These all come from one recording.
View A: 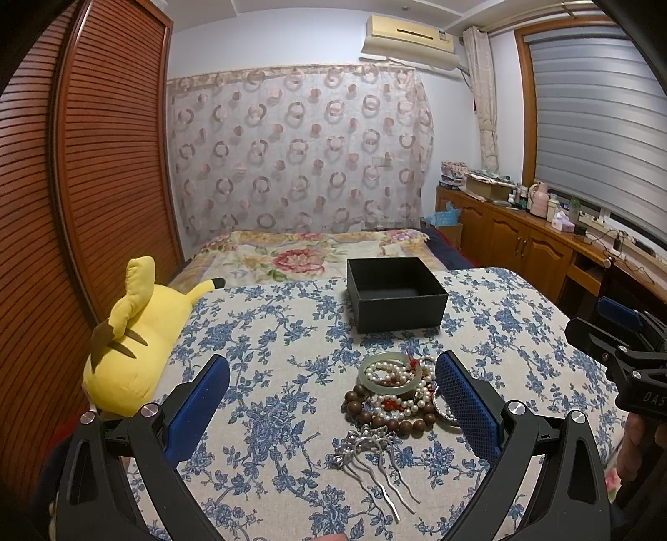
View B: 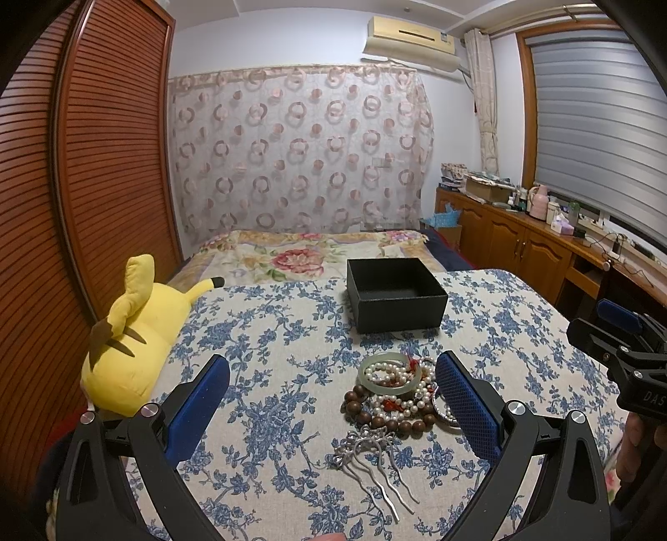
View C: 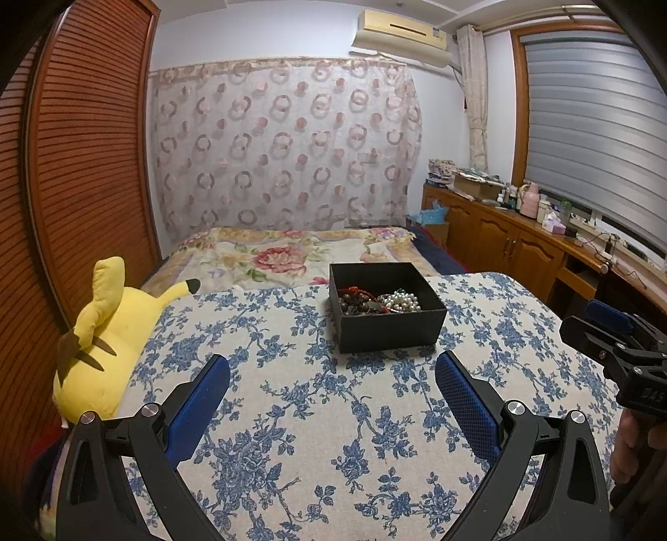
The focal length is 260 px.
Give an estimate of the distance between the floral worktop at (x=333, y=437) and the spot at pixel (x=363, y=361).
103 millimetres

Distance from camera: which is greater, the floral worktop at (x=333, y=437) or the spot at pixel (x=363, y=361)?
the spot at pixel (x=363, y=361)

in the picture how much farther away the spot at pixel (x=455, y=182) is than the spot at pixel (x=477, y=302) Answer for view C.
1375 millimetres

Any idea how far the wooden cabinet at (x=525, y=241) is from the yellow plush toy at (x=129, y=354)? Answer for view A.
1882 millimetres

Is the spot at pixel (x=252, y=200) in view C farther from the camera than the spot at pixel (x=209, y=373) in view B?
yes

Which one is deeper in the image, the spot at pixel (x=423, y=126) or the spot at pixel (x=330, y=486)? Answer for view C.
the spot at pixel (x=423, y=126)

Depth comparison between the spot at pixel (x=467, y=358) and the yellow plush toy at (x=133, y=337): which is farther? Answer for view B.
the yellow plush toy at (x=133, y=337)

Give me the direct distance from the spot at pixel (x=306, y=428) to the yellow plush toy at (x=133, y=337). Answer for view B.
476 millimetres

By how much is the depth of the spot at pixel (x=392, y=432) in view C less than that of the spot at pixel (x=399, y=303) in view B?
122 millimetres

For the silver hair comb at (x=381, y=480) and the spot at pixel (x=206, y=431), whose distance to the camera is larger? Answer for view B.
the spot at pixel (x=206, y=431)

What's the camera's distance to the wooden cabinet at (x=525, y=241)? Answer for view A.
1252 millimetres

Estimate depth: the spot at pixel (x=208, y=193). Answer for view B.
1936 millimetres

